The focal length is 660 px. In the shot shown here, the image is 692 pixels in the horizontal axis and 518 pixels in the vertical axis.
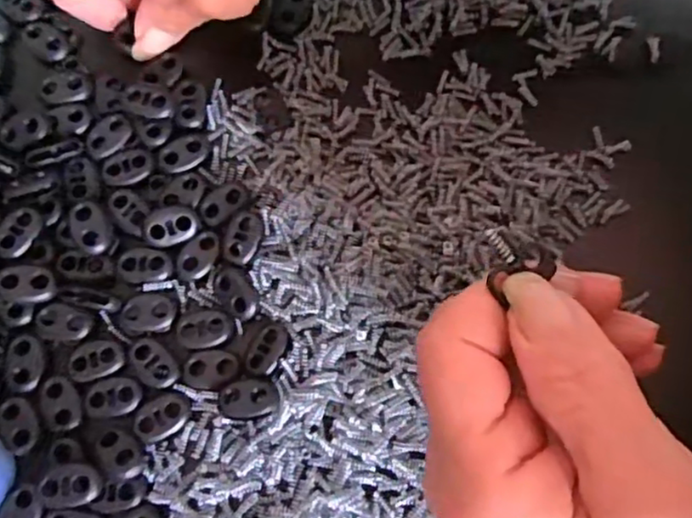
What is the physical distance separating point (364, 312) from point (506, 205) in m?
0.07

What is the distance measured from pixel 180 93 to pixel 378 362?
0.448 feet

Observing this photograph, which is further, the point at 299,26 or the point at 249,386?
the point at 299,26

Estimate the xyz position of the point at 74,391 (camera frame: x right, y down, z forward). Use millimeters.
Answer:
(-100, 48, 245)

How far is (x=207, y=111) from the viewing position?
0.27 metres

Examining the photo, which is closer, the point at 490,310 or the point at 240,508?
the point at 490,310

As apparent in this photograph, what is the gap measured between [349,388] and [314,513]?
45 millimetres

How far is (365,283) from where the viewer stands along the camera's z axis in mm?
251

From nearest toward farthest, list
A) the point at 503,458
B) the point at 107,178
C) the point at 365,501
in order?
the point at 503,458 < the point at 365,501 < the point at 107,178

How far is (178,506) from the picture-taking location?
23.7cm

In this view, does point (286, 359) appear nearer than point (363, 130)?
Yes

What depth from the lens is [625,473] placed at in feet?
0.47

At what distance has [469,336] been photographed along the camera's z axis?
16.4cm

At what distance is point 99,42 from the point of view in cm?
28.5

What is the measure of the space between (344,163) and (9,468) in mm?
168

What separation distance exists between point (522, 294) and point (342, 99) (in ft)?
0.46

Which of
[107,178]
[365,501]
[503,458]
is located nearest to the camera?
[503,458]

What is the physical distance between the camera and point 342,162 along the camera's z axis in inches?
10.57

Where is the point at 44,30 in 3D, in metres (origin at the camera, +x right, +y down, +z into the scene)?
(-0.128, -0.098, 0.282)

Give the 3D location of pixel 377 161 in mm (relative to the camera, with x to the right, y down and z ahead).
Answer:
(13, -39, 267)

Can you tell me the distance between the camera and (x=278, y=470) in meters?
0.24

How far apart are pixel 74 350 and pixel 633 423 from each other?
0.19m

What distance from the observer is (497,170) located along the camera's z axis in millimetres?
267
